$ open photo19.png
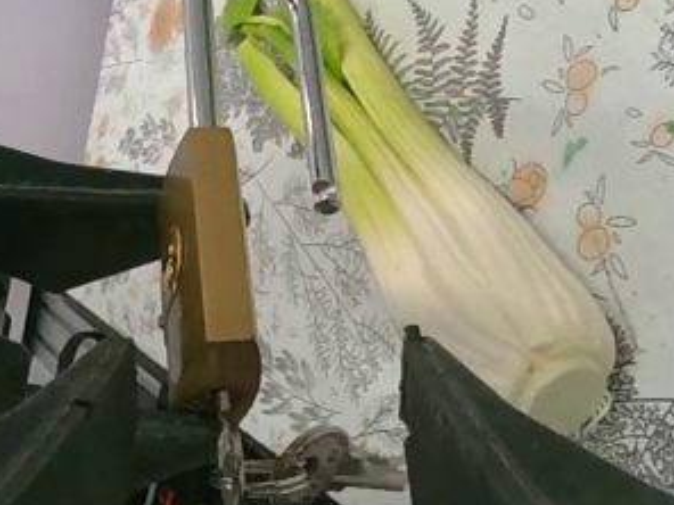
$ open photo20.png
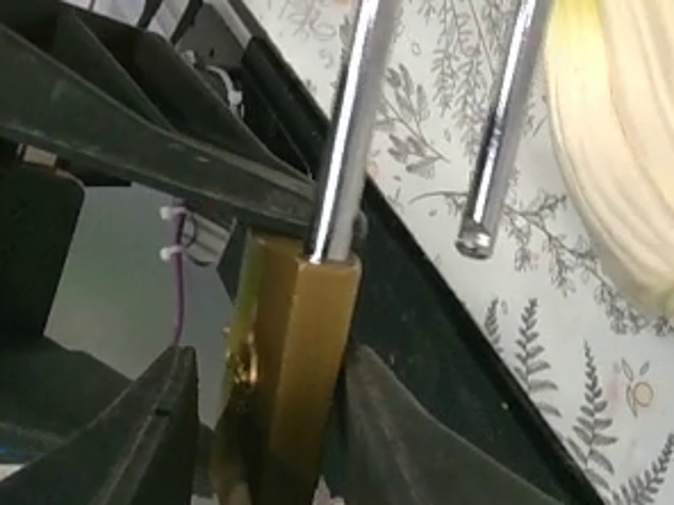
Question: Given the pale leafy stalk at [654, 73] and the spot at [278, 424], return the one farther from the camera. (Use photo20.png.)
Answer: The pale leafy stalk at [654, 73] is further.

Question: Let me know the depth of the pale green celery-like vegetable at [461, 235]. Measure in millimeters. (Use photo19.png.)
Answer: I'd estimate 311 millimeters.

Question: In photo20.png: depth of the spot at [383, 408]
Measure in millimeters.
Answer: About 110 millimeters.

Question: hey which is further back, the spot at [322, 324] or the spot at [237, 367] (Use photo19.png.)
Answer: The farther one is the spot at [322, 324].

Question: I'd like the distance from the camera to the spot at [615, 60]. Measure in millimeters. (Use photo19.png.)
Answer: 310 millimeters or so.

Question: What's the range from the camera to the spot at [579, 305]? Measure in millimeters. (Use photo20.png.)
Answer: I'd say 321 millimeters.

